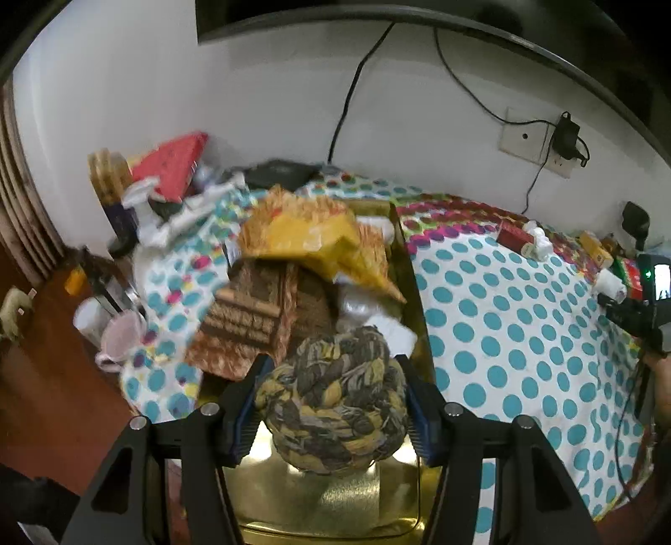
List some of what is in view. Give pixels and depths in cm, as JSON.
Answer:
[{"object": "pink cup", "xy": [122, 340], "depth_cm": 32.5}, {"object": "crinkled yellow foil packet", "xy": [310, 239], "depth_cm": 18.4}, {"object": "white spray bottle", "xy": [145, 210], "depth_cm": 35.9}, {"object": "shiny gold metal tin", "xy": [336, 503], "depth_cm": 14.0}, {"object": "red box", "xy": [176, 162], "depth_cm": 41.5}]

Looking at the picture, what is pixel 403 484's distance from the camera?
0.146 metres

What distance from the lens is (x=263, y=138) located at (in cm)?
44.9

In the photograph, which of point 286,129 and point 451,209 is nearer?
point 451,209

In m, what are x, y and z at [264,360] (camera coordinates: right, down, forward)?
(-0.029, 0.031, 0.105)

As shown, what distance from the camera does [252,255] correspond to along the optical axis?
170mm

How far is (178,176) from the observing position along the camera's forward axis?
0.413 meters

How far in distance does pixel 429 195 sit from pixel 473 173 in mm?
99

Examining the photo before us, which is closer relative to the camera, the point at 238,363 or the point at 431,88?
the point at 238,363

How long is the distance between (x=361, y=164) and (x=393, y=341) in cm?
38.5

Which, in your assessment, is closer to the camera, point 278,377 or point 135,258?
point 278,377

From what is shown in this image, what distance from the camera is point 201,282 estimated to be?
28.2cm

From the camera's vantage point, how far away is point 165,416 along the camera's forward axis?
17.5 centimetres

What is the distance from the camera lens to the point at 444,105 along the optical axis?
31.4 centimetres

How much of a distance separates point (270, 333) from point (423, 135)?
40.9cm

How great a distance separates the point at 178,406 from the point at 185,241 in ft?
0.898

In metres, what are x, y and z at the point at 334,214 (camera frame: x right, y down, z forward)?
(0.003, -0.066, 0.223)

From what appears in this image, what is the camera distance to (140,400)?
183 millimetres
